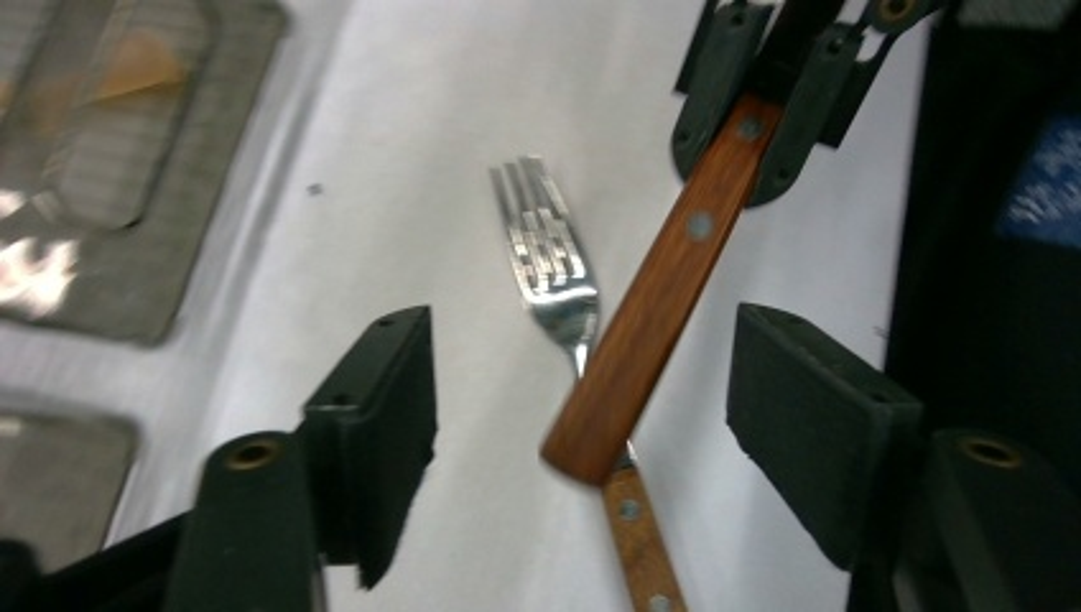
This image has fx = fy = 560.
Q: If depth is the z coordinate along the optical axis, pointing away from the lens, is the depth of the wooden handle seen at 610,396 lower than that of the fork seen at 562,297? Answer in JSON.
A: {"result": "yes"}
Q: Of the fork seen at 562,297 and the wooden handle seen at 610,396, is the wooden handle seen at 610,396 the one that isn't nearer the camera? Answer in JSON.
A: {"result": "no"}
